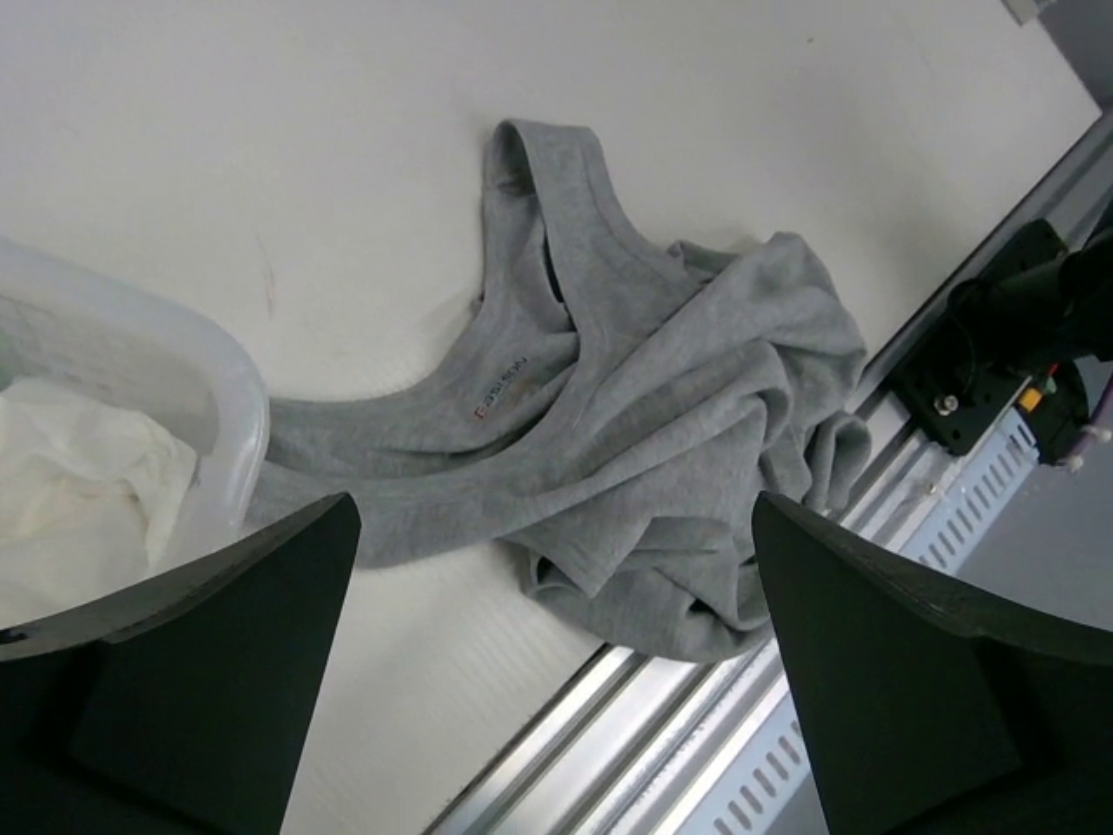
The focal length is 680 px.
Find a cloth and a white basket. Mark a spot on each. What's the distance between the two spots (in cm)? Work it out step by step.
Cloth: pixel (632, 387), depth ≈ 30.1 cm
White basket: pixel (79, 329), depth ≈ 20.8 cm
Difference across the image ≈ 18.0 cm
Depth difference = 30.1 − 20.8 = 9.3 cm
Distance = √(difference across the image² + depth difference²) = √(18.0² + 9.3²) = 20.3 cm
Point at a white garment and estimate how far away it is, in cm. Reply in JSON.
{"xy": [94, 477], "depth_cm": 22.0}
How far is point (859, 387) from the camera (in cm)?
41.6
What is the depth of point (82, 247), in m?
0.29
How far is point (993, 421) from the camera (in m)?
0.43
